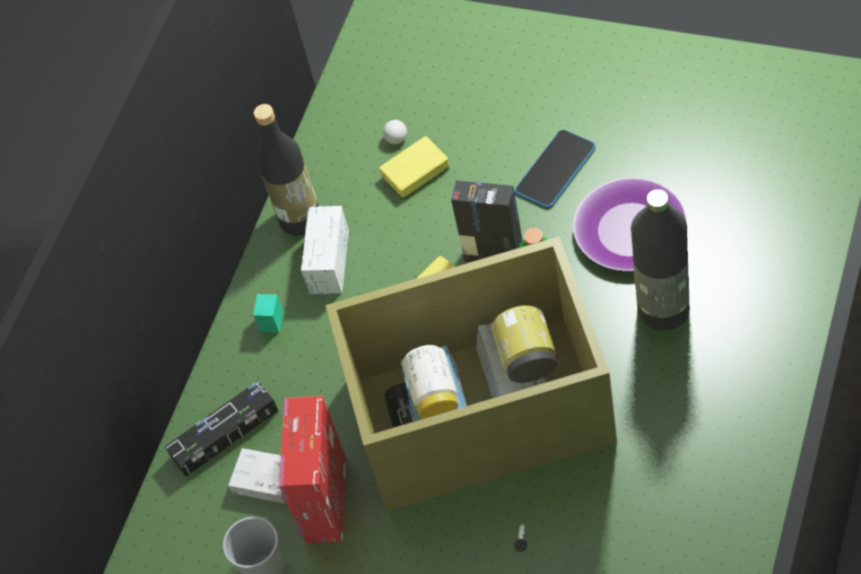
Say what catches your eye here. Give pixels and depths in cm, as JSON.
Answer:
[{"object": "bottle", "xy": [661, 264], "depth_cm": 278.0}, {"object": "box", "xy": [485, 219], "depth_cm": 294.9}]

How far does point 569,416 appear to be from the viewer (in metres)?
2.737

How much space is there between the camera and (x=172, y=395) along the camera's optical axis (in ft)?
11.150

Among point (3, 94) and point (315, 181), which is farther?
point (3, 94)

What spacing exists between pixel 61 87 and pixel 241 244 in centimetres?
118.8

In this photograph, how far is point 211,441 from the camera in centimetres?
290.2

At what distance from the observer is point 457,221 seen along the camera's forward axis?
297.3 centimetres

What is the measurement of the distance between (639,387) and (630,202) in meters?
0.365

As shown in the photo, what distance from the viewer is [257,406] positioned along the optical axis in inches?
115.21

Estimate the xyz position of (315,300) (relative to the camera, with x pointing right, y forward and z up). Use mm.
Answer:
(-197, 3072, -22)

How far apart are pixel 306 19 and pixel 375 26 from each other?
1.197 meters

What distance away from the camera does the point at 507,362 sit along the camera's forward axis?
279.6 centimetres

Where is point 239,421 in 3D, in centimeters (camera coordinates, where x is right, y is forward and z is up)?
(-31.0, 291.6, -21.8)

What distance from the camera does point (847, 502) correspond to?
3.460 metres

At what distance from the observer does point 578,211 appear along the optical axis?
307.0cm

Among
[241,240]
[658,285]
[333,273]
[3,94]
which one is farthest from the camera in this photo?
[3,94]

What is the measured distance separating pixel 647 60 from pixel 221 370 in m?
0.958

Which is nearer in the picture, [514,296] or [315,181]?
[514,296]
